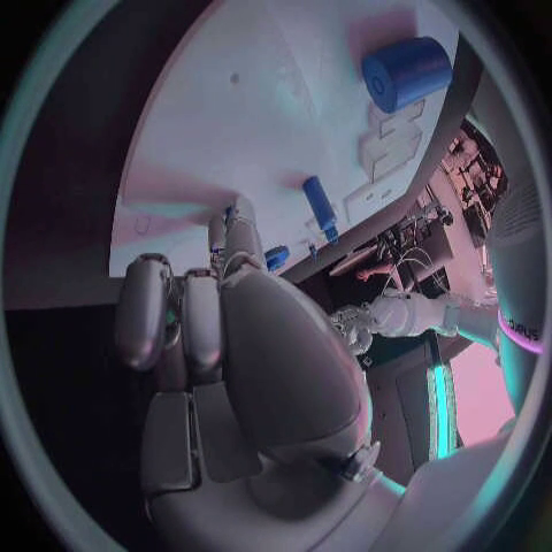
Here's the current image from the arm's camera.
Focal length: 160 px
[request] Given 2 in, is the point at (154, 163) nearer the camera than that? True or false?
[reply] False
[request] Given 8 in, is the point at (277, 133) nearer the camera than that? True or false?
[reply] True
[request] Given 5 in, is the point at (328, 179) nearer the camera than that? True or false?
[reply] False
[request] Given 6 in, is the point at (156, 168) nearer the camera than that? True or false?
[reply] True
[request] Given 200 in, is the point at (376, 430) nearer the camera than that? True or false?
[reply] True
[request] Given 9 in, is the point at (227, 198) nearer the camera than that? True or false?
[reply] True
